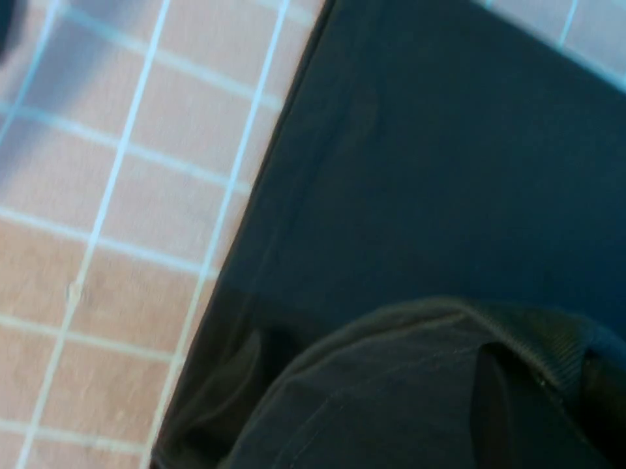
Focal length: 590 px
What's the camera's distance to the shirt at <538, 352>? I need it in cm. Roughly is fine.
The shirt at <538, 352> sits about 10 centimetres away.
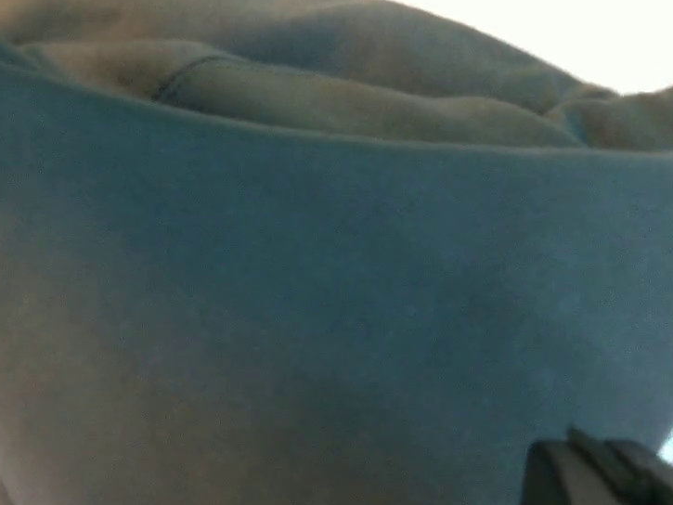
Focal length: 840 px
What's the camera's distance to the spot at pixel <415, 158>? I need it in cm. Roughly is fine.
The spot at pixel <415, 158> sits about 21 centimetres away.
